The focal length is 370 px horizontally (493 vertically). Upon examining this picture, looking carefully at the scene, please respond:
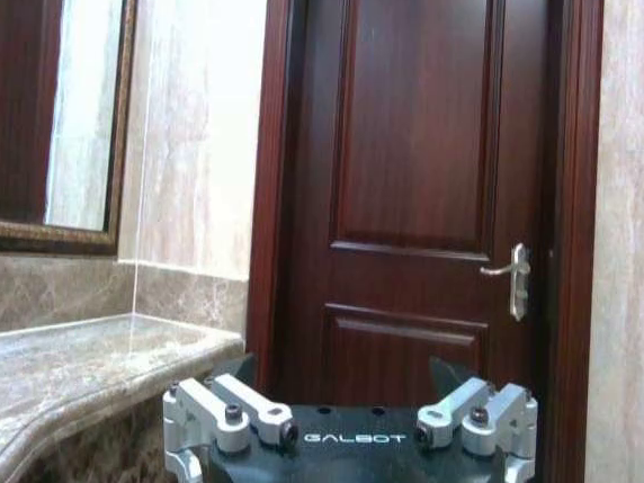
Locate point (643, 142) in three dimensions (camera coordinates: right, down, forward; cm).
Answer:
(72.9, -16.8, 81.9)

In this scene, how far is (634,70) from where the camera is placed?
0.834 metres

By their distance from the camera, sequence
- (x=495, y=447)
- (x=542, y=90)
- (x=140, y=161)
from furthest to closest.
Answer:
(x=140, y=161), (x=542, y=90), (x=495, y=447)

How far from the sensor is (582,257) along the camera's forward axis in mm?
816

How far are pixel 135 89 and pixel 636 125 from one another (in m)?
1.315

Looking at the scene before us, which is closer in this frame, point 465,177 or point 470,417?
point 470,417

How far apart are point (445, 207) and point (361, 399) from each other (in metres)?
0.465

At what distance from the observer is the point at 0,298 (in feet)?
2.471

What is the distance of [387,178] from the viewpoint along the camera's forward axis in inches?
41.47

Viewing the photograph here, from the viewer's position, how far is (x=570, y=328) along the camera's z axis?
816mm

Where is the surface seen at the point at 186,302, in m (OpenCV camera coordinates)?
(-0.388, 0.131, 1.056)

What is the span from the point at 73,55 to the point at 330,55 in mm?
776

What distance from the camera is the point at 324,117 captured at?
1108 millimetres

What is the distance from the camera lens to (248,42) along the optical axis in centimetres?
108.7

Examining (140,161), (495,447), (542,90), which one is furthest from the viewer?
(140,161)

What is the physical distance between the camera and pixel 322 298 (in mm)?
1076

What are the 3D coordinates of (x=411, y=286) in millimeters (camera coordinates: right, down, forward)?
(252, 94, 1019)

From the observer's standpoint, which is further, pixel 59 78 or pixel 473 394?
pixel 59 78

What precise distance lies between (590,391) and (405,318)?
1.423 feet

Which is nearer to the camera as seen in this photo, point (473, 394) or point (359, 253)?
point (473, 394)

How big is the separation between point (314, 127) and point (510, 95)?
54.9 cm

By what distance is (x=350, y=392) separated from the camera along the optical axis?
3.425ft

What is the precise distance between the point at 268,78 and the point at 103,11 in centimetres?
51.7
